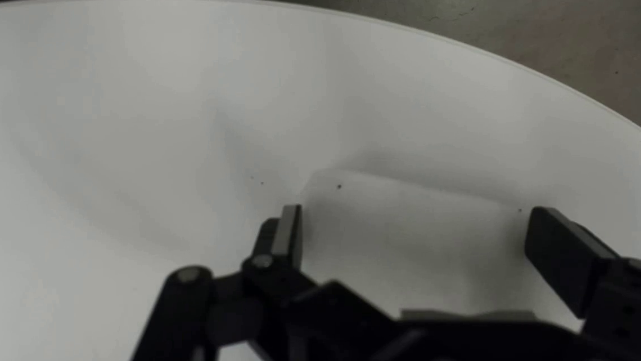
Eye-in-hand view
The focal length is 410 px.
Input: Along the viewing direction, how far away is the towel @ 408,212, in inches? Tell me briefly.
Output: From the viewpoint of this photo, the towel @ 408,212 is 7.1 inches away.
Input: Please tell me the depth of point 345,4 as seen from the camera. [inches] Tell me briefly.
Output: The distance between the lens and point 345,4 is 35.2 inches.
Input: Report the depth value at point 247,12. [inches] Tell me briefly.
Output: In camera coordinates, point 247,12 has a depth of 6.9 inches.
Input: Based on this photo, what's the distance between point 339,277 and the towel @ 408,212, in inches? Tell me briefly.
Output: From point 339,277 to the towel @ 408,212 it is 1.7 inches.
